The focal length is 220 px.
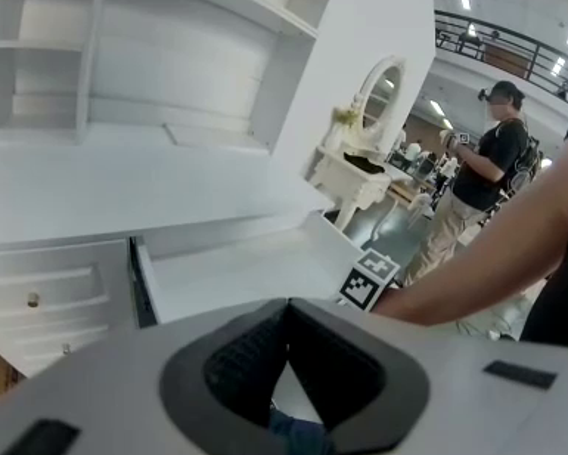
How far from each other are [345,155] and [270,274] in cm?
106.4

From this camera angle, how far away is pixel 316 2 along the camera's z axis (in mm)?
575

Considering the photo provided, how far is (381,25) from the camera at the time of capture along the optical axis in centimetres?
101.5

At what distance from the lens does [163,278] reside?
17.40 inches

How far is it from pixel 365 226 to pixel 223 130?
212.5cm

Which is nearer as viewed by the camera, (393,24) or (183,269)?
(183,269)

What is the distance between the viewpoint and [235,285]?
1.661ft

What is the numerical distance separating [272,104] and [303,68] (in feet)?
0.680

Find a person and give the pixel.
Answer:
[492,148]

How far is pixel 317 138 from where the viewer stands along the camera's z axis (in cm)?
137.6

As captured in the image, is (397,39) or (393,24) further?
(397,39)

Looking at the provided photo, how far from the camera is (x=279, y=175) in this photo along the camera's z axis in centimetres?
76.8

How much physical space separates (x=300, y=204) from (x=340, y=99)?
1.017 m

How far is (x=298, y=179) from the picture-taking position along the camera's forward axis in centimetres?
79.9

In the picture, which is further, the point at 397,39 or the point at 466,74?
the point at 466,74

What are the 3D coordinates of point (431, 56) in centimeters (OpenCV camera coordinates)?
(153.4, -169.0, 161.5)

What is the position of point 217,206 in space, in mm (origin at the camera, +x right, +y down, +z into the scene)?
(-149, -46, 487)

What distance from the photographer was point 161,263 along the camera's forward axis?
46.5 centimetres
